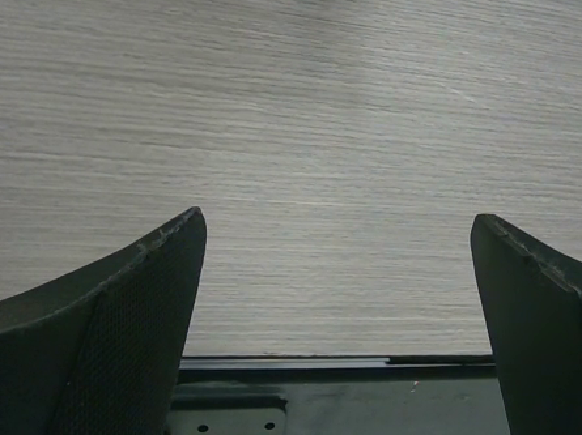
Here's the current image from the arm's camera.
**Sideways adjustment for the black base plate located at 353,416? Report lengths in millimeters.**
3 mm to the right.

